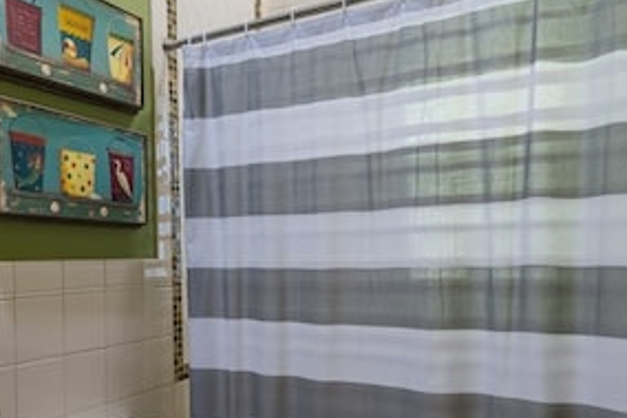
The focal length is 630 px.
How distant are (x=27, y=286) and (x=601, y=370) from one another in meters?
1.27

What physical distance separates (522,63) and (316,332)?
0.79 metres

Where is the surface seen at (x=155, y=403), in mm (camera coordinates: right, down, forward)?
(-461, 568, 1738)

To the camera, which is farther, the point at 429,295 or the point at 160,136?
the point at 160,136

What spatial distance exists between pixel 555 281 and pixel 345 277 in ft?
1.54

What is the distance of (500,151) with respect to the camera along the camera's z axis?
151 cm

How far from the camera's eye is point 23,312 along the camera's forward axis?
1.35m

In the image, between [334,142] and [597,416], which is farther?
[334,142]

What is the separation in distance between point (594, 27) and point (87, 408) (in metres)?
1.44

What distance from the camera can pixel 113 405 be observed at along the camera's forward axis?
5.17 ft

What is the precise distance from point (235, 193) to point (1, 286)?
0.68 metres

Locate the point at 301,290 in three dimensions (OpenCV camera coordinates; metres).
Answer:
(-0.04, 0.22, 1.67)

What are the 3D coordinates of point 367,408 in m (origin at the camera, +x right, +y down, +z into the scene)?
(0.13, 0.51, 1.59)

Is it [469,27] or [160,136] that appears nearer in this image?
[469,27]

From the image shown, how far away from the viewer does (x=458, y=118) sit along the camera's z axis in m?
1.55

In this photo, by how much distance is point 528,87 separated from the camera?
149 cm

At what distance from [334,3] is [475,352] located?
0.93 meters

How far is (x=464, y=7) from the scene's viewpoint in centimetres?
155

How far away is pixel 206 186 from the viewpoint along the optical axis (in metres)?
1.78

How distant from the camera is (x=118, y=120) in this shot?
171 centimetres

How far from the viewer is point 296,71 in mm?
1707
